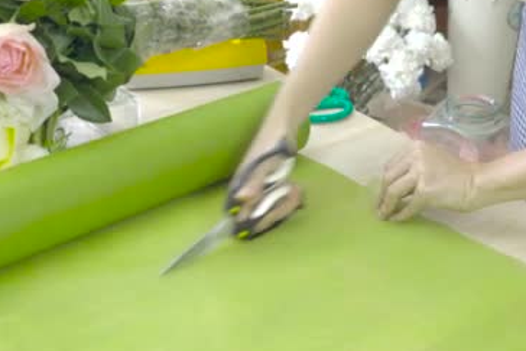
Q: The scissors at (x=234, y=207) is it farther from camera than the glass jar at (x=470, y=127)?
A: No.
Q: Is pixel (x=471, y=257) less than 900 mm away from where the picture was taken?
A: No.
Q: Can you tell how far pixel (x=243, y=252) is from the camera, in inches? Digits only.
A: 80.3
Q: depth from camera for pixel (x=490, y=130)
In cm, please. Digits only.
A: 236.1
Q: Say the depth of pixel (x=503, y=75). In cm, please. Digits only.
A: 282.5
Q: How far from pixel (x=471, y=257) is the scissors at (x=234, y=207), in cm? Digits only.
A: 31.0
